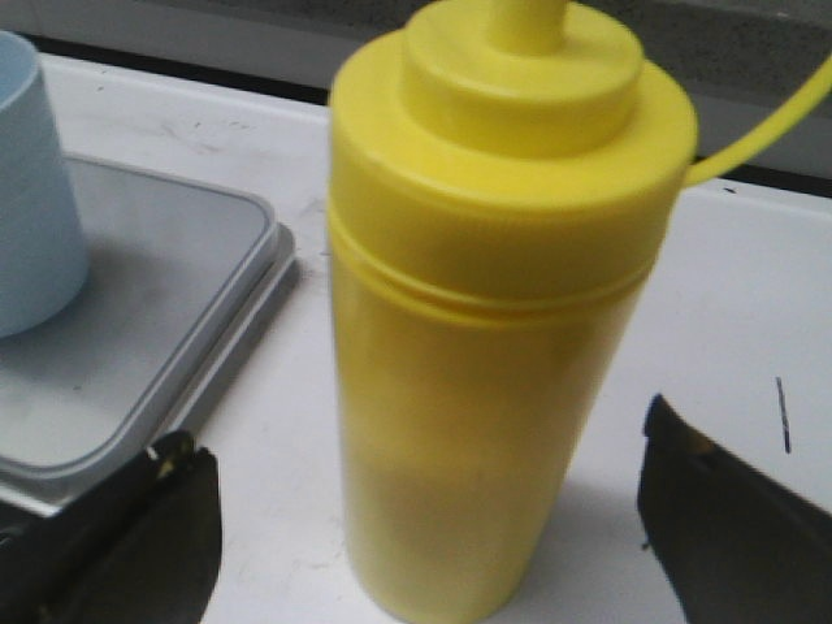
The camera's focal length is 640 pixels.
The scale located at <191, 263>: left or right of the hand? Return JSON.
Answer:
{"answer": "left"}
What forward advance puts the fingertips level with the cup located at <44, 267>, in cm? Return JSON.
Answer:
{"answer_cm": 11.0}
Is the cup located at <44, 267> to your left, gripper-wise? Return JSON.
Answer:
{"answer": true}
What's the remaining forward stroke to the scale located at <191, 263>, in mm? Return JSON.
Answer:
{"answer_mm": 152}
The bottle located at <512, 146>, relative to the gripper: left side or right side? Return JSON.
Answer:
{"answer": "right"}
